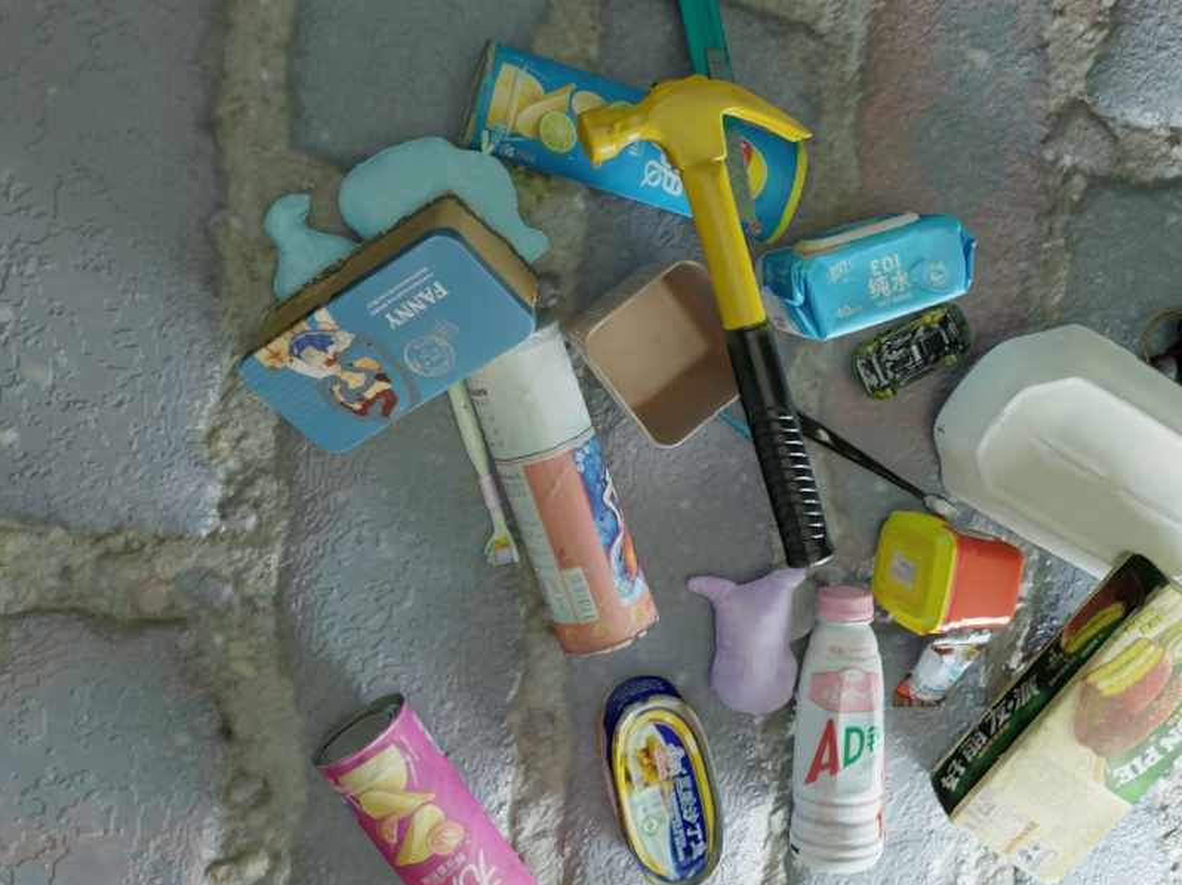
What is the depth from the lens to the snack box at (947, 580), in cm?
96.7
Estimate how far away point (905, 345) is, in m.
0.940
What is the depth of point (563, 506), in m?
0.846
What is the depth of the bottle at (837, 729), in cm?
97.2
